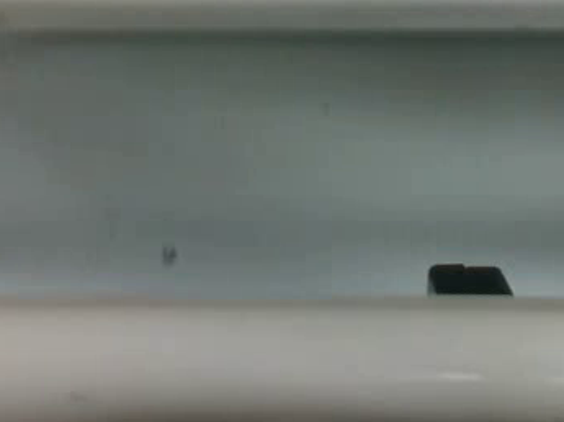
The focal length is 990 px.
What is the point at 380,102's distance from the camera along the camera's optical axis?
1.242 feet

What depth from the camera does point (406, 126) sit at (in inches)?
14.68

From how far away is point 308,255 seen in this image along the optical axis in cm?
34.9

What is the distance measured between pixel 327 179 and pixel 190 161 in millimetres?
52

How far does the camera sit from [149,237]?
0.35 m

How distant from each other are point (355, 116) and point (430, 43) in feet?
0.15

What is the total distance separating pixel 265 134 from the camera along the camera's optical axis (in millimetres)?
373

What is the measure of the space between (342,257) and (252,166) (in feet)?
0.16

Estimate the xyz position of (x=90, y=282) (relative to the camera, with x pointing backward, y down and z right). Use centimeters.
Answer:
(-34.6, 2.4, -6.6)

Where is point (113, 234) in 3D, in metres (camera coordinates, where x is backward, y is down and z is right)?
(-0.355, 0.008, -0.060)

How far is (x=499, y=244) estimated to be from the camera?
34.9 cm

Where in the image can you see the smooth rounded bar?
(306,362)

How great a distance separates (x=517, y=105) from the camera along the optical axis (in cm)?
37.6

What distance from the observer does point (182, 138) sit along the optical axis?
374mm

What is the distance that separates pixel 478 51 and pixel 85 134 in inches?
6.16
